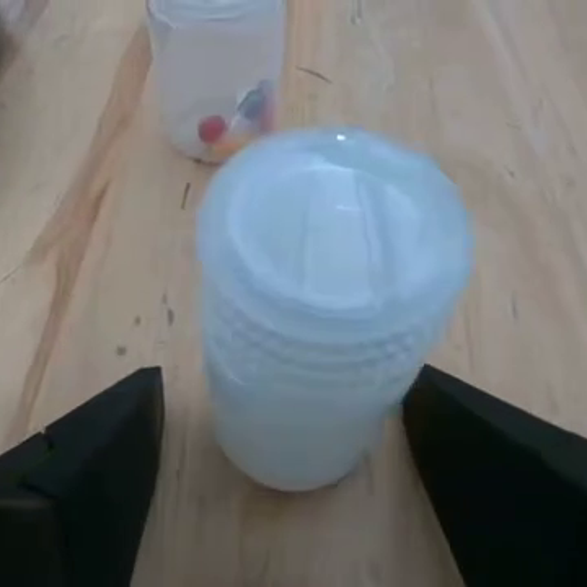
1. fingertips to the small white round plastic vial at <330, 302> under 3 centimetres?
no
